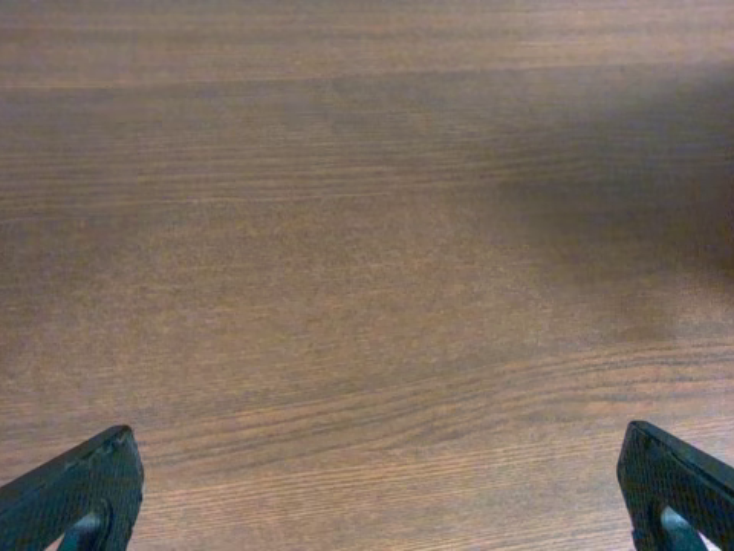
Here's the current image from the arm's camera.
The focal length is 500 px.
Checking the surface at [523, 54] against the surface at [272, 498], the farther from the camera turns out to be the surface at [523, 54].
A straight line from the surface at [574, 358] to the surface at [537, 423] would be 50 millimetres long.
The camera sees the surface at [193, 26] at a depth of 395 millimetres.
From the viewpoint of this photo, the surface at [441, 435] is 299 millimetres away.
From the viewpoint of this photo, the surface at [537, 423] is 304 millimetres away.
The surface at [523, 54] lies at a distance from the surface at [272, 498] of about 381 millimetres.
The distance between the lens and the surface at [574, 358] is 319 millimetres.
